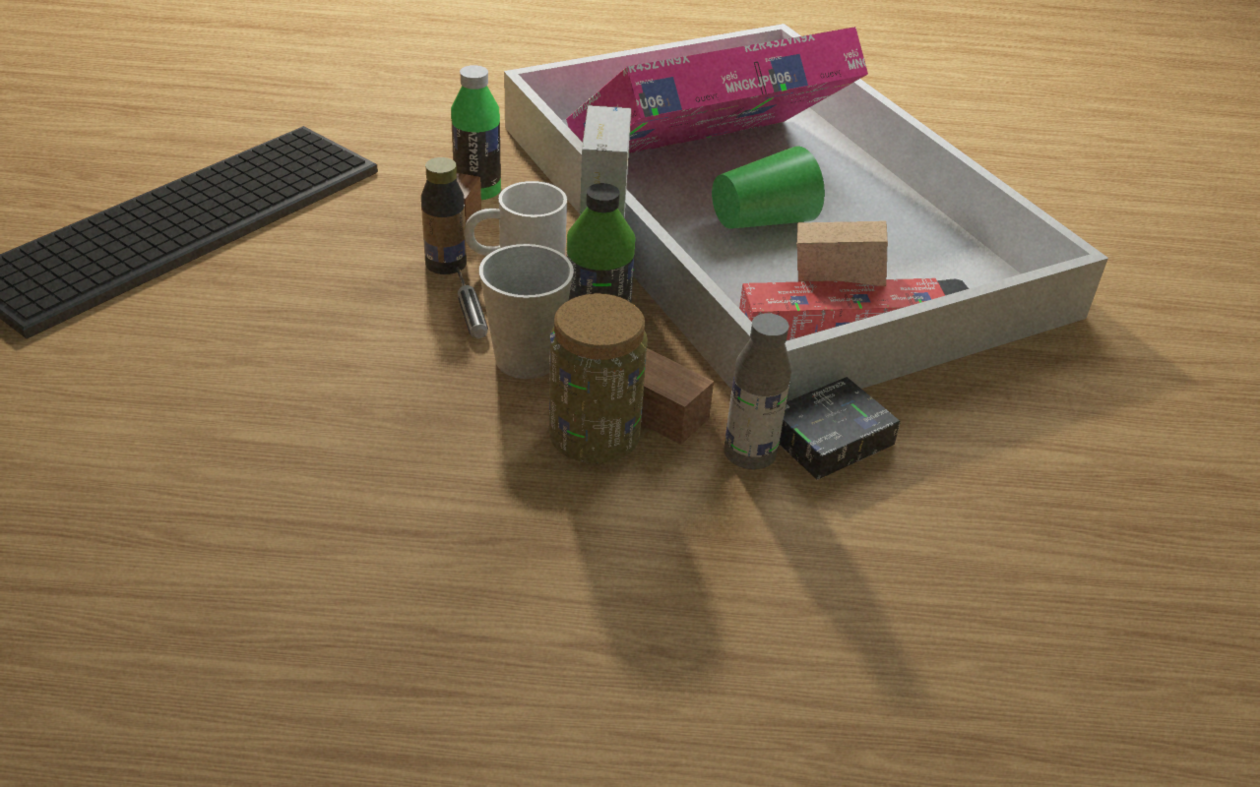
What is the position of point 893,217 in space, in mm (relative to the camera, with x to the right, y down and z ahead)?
(300, -200, 1385)

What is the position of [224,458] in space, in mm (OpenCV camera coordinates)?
(-345, 56, 1032)

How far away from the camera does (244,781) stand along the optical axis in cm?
80.1

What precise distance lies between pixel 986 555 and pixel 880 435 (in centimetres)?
14.0

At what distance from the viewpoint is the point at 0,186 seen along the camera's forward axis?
1.342 metres

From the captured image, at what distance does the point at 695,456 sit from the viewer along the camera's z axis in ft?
3.495

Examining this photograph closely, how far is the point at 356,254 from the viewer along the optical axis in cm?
127.7

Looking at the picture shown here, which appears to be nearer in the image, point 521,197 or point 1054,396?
point 1054,396

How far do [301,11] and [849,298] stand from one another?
38.86 inches

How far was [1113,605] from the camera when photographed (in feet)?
3.146

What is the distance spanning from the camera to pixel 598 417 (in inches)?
39.75

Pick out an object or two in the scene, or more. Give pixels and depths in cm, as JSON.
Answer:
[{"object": "bottle", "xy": [759, 394], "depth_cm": 100.2}, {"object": "cup", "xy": [524, 314], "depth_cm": 107.4}]

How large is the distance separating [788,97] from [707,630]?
2.314ft

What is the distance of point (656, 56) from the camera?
1.531m

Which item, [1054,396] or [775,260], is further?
[775,260]

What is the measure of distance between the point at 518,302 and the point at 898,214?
53.5 cm

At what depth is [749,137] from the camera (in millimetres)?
1514

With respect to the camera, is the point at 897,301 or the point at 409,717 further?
the point at 897,301
